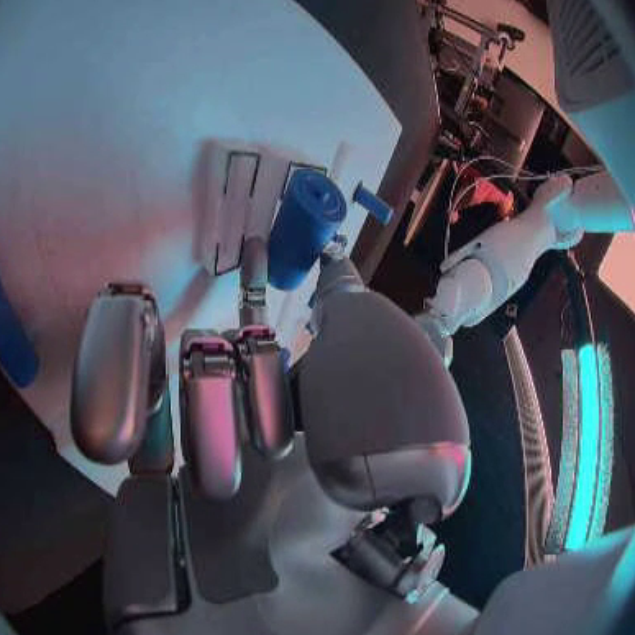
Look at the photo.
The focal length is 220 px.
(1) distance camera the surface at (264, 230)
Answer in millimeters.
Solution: Roughly 119 millimeters.
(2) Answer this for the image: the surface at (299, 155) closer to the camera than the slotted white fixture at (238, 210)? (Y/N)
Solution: N.
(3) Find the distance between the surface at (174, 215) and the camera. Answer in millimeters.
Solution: Roughly 80 millimeters.
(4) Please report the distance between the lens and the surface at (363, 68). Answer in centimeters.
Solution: Roughly 13 centimeters.
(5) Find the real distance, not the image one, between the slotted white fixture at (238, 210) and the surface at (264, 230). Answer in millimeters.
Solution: Roughly 23 millimeters.
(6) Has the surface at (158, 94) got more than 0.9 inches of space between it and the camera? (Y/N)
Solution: Y.
